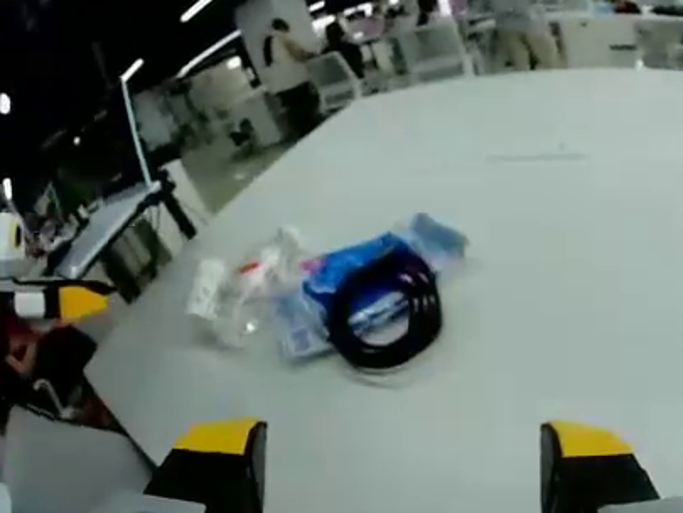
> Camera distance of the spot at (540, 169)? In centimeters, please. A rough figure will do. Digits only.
43
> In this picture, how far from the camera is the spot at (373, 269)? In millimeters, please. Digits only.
353
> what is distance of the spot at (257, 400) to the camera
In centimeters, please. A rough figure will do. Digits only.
32
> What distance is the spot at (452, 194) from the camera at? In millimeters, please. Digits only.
470
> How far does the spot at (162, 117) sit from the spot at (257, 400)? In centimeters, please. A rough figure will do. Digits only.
557
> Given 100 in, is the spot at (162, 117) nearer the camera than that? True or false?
False.
